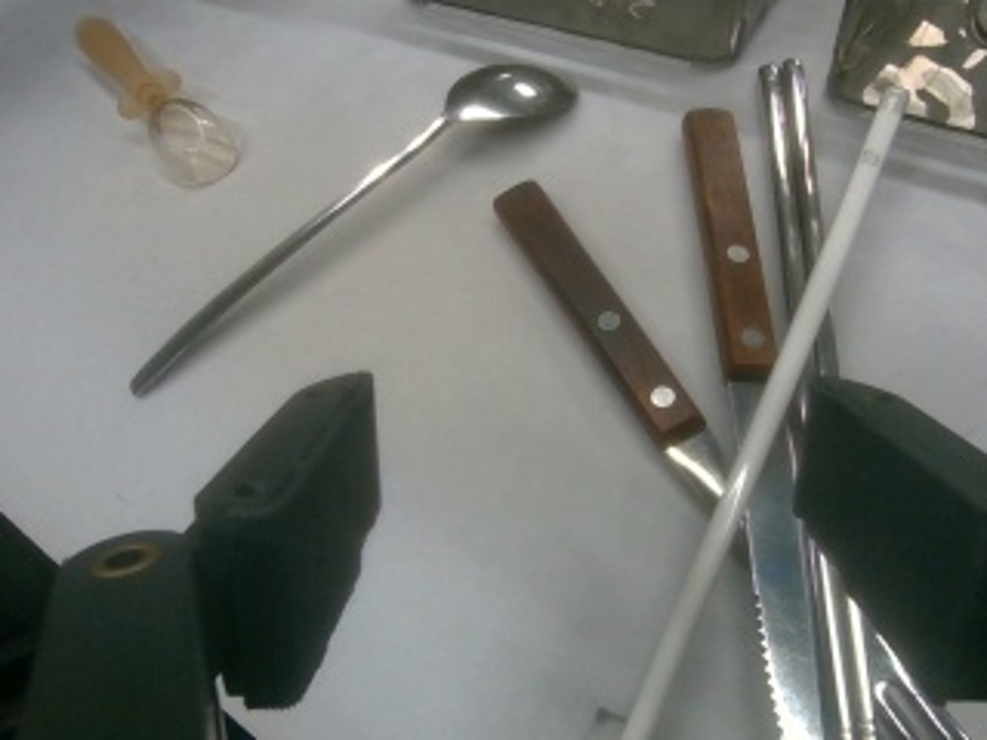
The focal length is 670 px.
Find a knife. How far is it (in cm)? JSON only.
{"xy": [655, 396], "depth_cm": 16.6}
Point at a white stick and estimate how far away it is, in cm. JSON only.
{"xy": [775, 402], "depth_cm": 15.6}
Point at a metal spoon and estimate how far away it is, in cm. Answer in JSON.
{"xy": [498, 94], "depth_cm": 23.4}
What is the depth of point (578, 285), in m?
0.187
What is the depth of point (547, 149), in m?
0.230
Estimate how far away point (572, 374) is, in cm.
18.4
